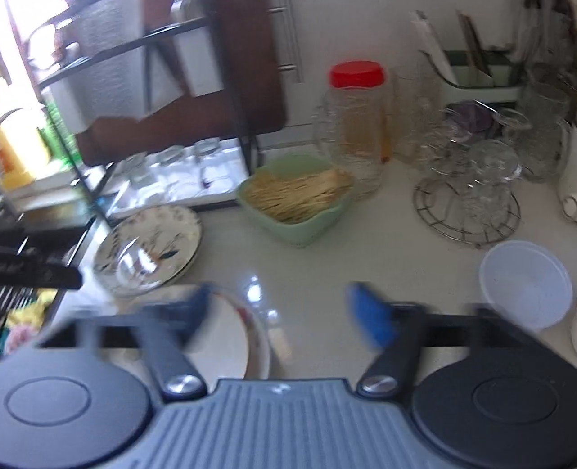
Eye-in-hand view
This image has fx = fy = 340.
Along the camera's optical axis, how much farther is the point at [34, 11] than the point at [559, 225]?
10.9 centimetres
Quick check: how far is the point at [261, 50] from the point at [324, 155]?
19.5 centimetres
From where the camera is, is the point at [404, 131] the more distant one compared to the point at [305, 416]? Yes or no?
Yes
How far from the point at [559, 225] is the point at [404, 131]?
30.3 centimetres
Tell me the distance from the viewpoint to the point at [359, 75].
45.5 centimetres
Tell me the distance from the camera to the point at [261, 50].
45.8 centimetres
